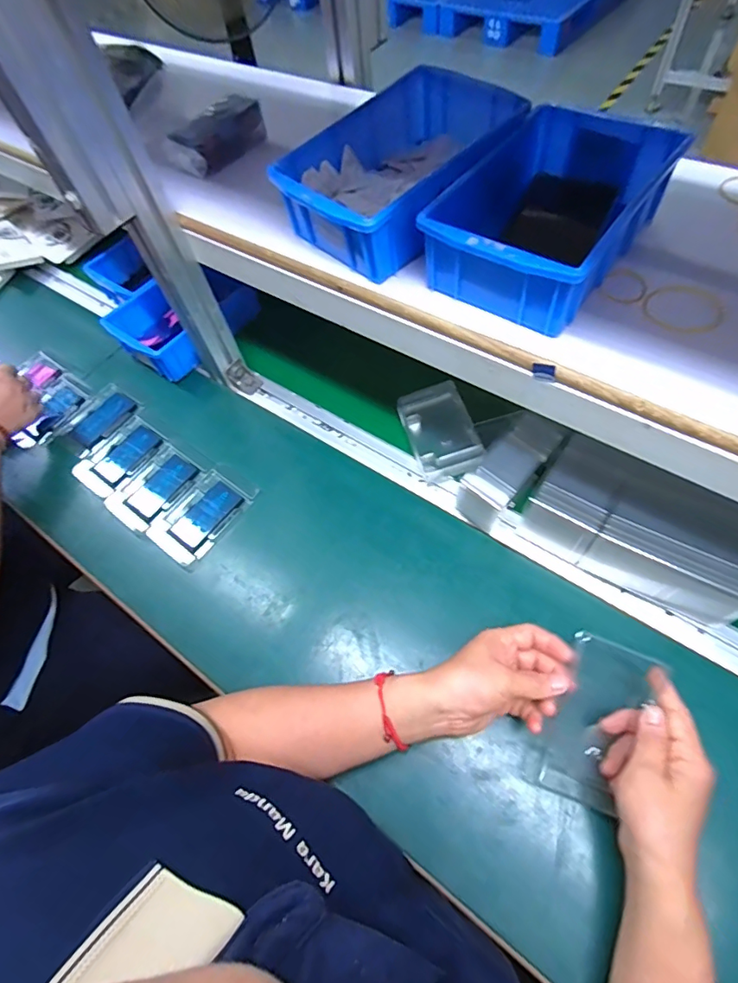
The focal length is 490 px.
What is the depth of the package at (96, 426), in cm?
69.0
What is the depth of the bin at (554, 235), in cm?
39.8
